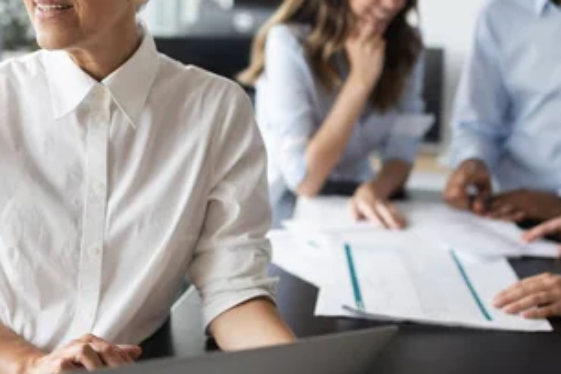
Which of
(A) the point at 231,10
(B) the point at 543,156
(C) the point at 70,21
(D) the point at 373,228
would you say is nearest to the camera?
(C) the point at 70,21

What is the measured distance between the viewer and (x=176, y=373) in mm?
804

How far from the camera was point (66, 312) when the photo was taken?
1.24 metres

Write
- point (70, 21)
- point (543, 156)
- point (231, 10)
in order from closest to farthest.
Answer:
1. point (70, 21)
2. point (543, 156)
3. point (231, 10)

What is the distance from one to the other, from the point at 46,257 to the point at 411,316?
55 cm

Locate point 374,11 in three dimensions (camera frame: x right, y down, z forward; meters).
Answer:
(0.22, -0.41, 2.17)

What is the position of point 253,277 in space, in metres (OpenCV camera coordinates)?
(-0.04, 0.12, 1.26)

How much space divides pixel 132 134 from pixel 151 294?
0.21 m

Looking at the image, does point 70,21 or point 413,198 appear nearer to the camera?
point 70,21

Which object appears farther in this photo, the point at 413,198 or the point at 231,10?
the point at 231,10

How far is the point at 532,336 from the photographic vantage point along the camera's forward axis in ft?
4.58

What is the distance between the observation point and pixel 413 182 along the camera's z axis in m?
3.84

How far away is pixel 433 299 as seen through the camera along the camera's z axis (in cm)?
149

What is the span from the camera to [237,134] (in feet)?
4.22

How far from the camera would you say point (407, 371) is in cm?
125

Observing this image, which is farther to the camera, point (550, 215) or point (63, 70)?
point (550, 215)

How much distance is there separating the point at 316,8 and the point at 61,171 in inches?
46.3

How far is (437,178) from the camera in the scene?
4.05 metres

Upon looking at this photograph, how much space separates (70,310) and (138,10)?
415 mm

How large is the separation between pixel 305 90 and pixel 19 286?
1113 mm

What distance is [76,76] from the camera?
1.22 m

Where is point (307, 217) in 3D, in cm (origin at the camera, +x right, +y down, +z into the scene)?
(6, 6, 196)

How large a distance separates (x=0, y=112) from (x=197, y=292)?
403 mm
